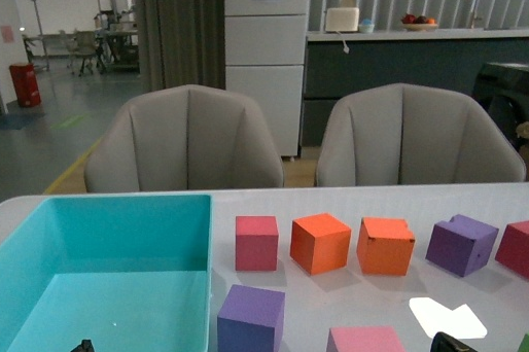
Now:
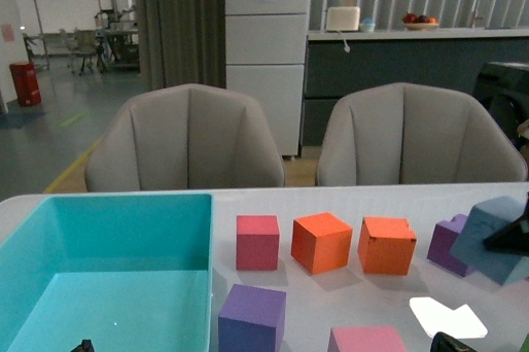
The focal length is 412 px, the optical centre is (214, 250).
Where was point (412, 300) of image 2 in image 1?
[411, 300]
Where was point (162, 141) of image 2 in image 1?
[161, 142]
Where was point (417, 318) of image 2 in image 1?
[416, 318]
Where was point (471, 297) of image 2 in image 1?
[470, 298]
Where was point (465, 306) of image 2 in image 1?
[464, 306]
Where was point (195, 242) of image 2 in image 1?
[194, 243]
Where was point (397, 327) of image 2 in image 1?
[396, 327]
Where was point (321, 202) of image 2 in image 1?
[320, 202]
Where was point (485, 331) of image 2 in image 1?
[484, 331]
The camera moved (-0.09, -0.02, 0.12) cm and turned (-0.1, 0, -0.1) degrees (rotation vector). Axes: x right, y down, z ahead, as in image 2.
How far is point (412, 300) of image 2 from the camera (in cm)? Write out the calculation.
Match in image 1: (411, 300)
Lens distortion: small
With the camera's turn undone = (411, 300) rotated by (0.1, 0, 0.1) degrees = (411, 300)
Disparity in x = 411 - 412 = -1 px, too small to triangulate
Estimated depth ~ 51.8 cm
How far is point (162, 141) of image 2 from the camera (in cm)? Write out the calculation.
Match in image 1: (161, 142)
Lens distortion: small
With the camera's turn undone = (161, 142) rotated by (0.1, 0, 0.1) degrees = (161, 141)
Disparity in x = 161 - 162 = -1 px, too small to triangulate
Estimated depth ~ 104.3 cm
